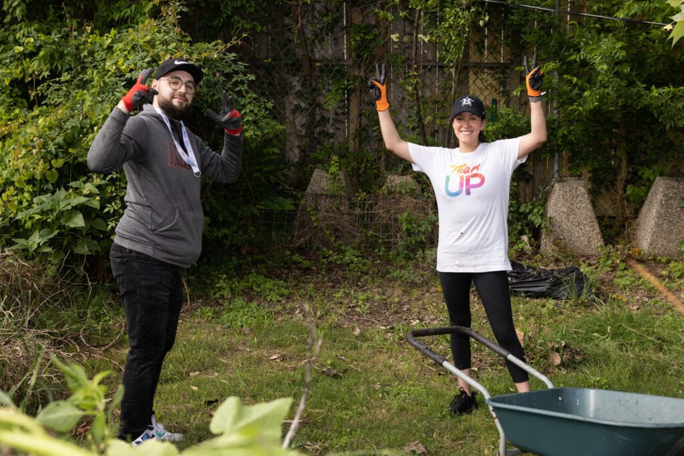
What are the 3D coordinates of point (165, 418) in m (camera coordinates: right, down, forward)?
(-1.02, 1.10, 4.05)

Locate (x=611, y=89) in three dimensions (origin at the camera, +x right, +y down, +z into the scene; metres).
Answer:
(2.91, -1.50, 7.58)

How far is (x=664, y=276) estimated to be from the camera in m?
7.16

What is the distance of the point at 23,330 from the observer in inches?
178

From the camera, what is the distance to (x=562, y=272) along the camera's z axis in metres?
6.69

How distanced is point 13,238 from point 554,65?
558cm

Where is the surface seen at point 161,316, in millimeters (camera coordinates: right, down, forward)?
(-862, 422, 3365)

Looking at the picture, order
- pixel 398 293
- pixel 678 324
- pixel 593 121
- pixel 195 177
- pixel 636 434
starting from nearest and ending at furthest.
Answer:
1. pixel 636 434
2. pixel 195 177
3. pixel 678 324
4. pixel 398 293
5. pixel 593 121

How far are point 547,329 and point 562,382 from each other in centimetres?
108

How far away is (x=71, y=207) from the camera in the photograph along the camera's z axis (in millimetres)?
5648

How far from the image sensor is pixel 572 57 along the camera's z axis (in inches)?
303

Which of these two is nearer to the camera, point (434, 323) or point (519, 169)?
point (434, 323)

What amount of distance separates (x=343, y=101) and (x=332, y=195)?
1.66m

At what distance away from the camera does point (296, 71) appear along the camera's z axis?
8.92 metres

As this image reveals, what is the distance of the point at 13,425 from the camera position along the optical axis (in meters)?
0.54

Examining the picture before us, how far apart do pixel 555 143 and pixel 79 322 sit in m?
5.78

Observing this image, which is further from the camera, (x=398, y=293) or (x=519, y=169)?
(x=519, y=169)

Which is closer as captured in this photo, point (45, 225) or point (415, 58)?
point (45, 225)

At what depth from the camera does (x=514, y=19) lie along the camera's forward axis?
8.49 meters

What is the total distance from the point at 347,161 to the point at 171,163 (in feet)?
17.5

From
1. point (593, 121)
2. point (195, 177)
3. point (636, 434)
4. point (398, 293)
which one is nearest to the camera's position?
point (636, 434)

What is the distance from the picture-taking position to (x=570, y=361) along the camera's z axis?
4926 mm

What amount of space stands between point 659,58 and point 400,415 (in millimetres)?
5864
